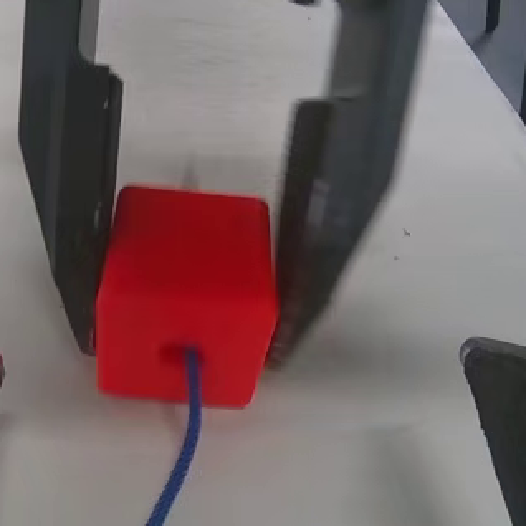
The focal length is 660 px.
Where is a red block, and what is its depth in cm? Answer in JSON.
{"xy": [187, 275], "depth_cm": 10.5}
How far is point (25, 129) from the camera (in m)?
0.102
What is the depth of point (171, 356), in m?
0.108
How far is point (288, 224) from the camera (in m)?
0.104
